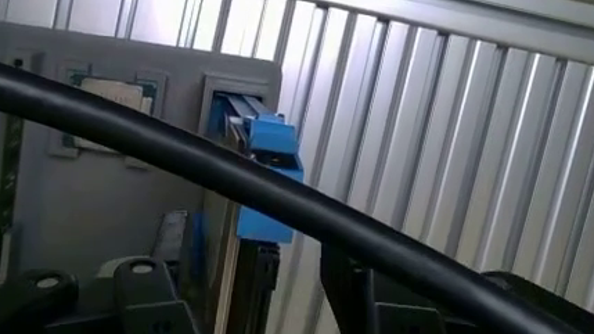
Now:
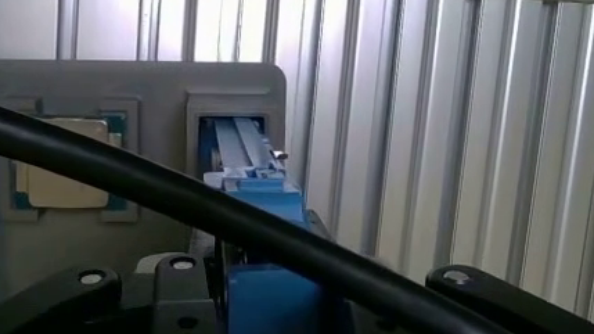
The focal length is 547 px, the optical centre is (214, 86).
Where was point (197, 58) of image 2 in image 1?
[223, 51]
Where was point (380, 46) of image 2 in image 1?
[366, 62]
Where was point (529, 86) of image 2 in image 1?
[479, 110]
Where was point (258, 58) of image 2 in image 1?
[270, 57]
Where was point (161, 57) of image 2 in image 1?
[195, 46]
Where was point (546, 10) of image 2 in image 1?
[499, 53]
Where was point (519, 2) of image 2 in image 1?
[480, 44]
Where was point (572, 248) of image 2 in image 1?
[498, 245]
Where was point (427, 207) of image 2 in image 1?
[387, 194]
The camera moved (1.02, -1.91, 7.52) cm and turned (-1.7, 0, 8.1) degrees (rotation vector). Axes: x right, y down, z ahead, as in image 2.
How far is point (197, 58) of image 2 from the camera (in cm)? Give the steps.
Same point in image 1: (223, 51)
Lens distortion: small
Without the rotation = (223, 51) rotated by (1.7, 0, -8.1) degrees = (217, 34)
Shift in y = 34 − 58 = -24 px
Pixels from centre = 34 − 86 = -52 px
Depth = (focal length × move down − pixels from centre × move ahead) / shift = (547 × (-1.91) − (-52) × 7.52) / (-24) = (-1044.77 − (-391.04)) / (-24) = -653.73 / (-24) = 27.2 cm
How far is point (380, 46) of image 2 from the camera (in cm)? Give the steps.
Same point in image 1: (366, 62)
Lens distortion: small
Without the rotation = (366, 62) rotated by (1.7, 0, -8.1) degrees = (360, 25)
Shift in y = 25 − 46 = -21 px
Pixels from centre = 25 − 86 = -61 px
Depth = (focal length × move down − pixels from centre × move ahead) / shift = (547 × (-1.91) − (-61) × 7.52) / (-21) = (-1044.77 − (-458.72)) / (-21) = -586.05 / (-21) = 27.9 cm
